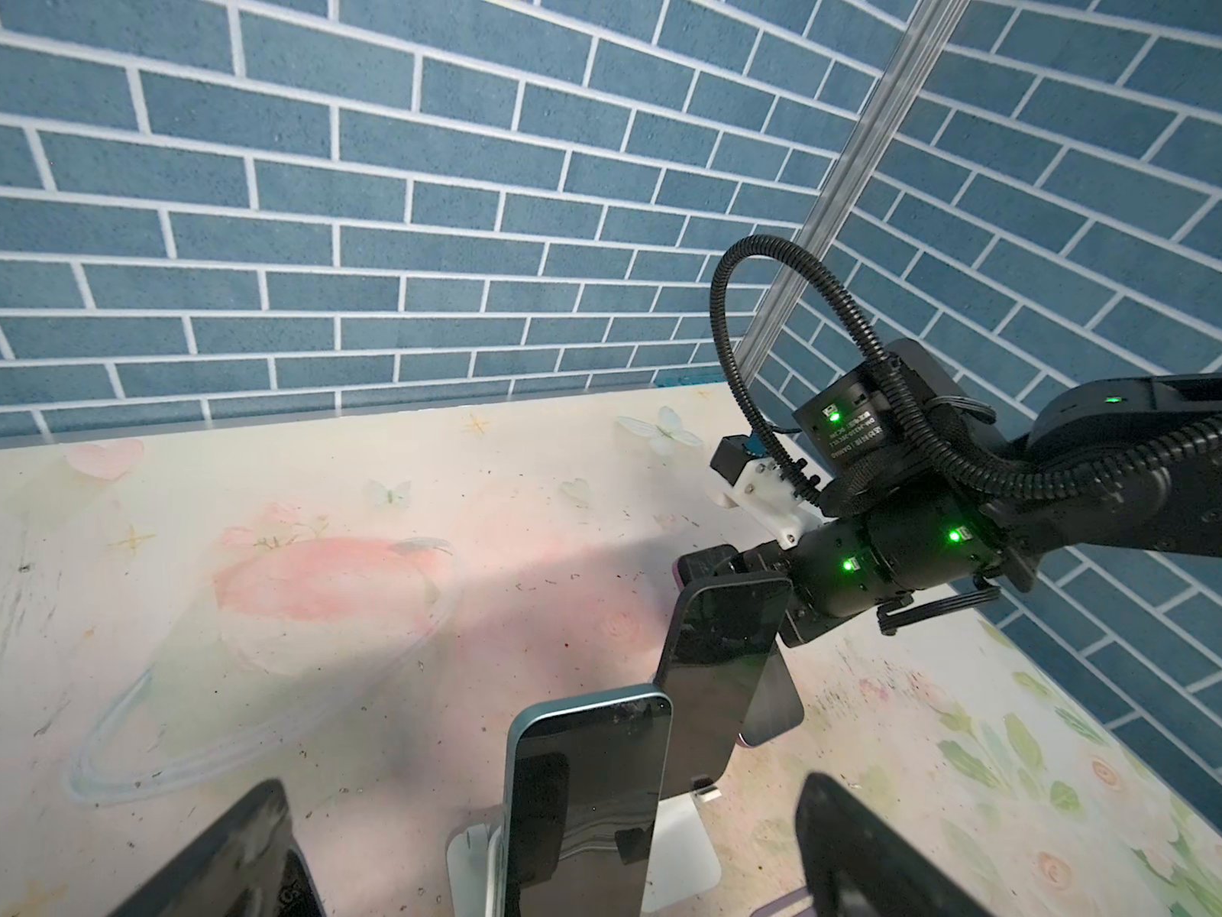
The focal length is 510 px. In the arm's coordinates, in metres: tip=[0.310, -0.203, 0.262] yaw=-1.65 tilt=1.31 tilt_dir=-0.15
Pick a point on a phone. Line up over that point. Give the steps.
Phone: pixel (586, 746)
Where the gripper would land: below the image
Gap right in the image ≈ 0.047 m
Gap up in the image ≈ 0.054 m
Image right, in the arm's axes = (cos(yaw), sin(yaw)) = (cos(-1.65), sin(-1.65)) = (-0.079, -0.997)
Image up, in the arm's axes = (-sin(yaw), cos(yaw)) = (0.997, -0.079)
Move = gap right * image right + gap up * image up = 0.047 * (-0.079, -0.997) + 0.054 * (0.997, -0.079) = (0.050, -0.051) m
New position = tip + move = (0.310, -0.203) + (0.050, -0.051) = (0.360, -0.254) m
Length of the move = sqrt(0.050^2 + (-0.051)^2) = 0.071 m
Lined up already (within 0.02 m)? 0.071 >= 0.02, so no
